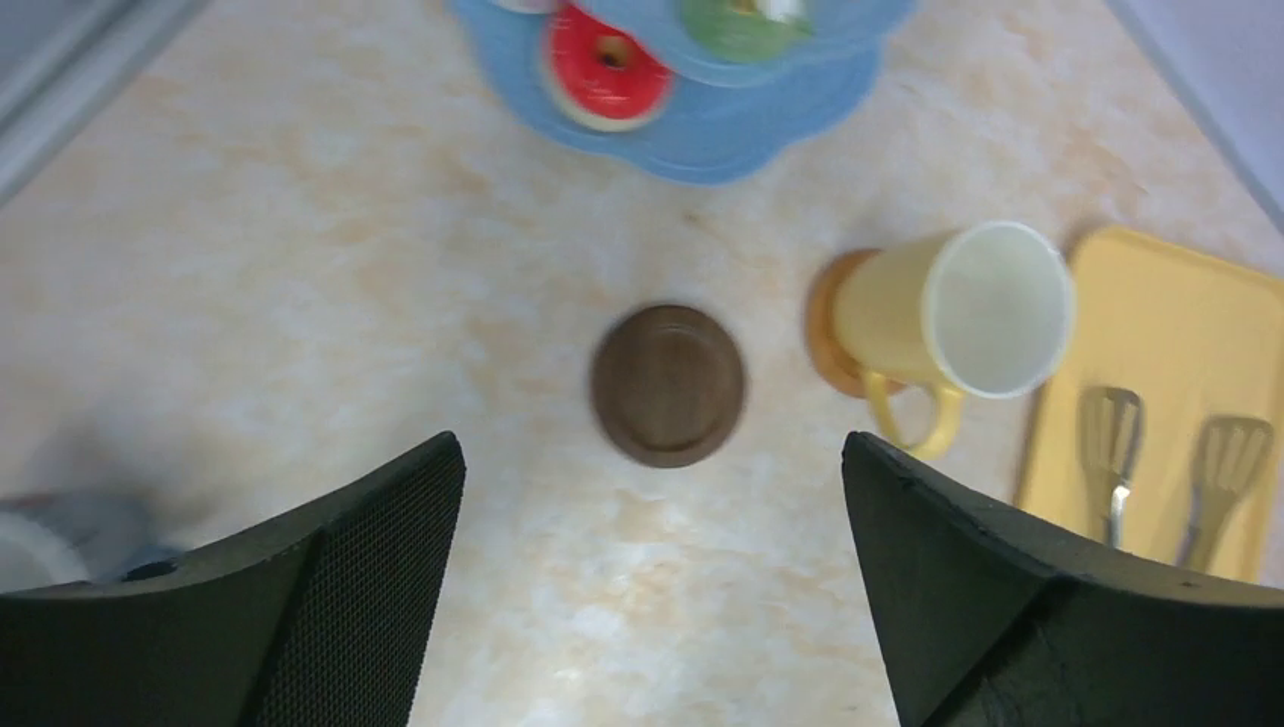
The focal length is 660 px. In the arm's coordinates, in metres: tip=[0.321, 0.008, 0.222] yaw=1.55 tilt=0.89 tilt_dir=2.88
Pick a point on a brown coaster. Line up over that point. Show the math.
Brown coaster: pixel (666, 385)
Where the gripper would land: (541, 394)
Error right in the picture ≈ 0.068 m
Error up in the picture ≈ 0.004 m
Picture right, in the arm's axes = (cos(yaw), sin(yaw)) = (cos(1.55), sin(1.55)) = (0.021, 1.000)
Picture up, in the arm's axes = (-sin(yaw), cos(yaw)) = (-1.000, 0.021)
Move = error right × picture right + error up × picture up = 0.068 × (0.021, 1.000) + 0.004 × (-1.000, 0.021) = (-0.003, 0.068) m
New position = tip + move = (0.321, 0.008) + (-0.003, 0.068) = (0.318, 0.076) m
Length of the move = √((-0.003)² + 0.068²) = 0.068 m
Lined up already (within 0.02 m)? 0.068 ≥ 0.02, so no
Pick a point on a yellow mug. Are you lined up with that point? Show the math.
Yellow mug: pixel (951, 344)
Where the gripper would land: (541, 394)
Error right in the picture ≈ 0.180 m
Error up in the picture ≈ 0.027 m
Picture right, in the arm's axes = (cos(yaw), sin(yaw)) = (cos(1.55), sin(1.55)) = (0.021, 1.000)
Picture up, in the arm's axes = (-sin(yaw), cos(yaw)) = (-1.000, 0.021)
Move = error right × picture right + error up × picture up = 0.180 × (0.021, 1.000) + 0.027 × (-1.000, 0.021) = (-0.023, 0.181) m
New position = tip + move = (0.321, 0.008) + (-0.023, 0.181) = (0.298, 0.189) m
Length of the move = √((-0.023)² + 0.181²) = 0.182 m
Lined up (within 0.02 m)? 0.182 ≥ 0.02, so no
